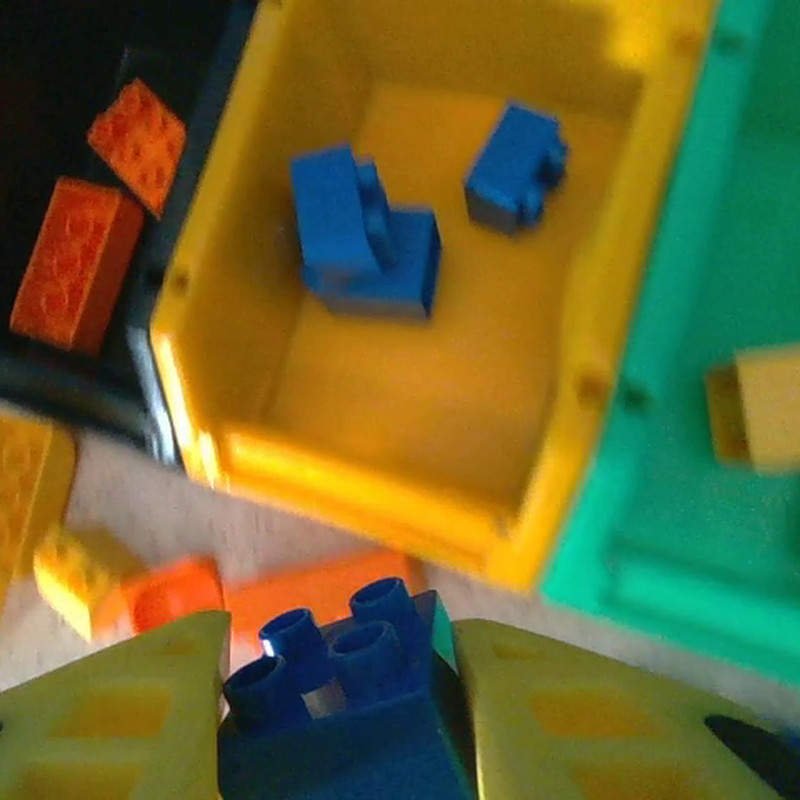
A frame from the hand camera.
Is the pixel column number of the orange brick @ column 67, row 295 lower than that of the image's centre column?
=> yes
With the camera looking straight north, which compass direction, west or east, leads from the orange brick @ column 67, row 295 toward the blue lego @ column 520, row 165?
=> east
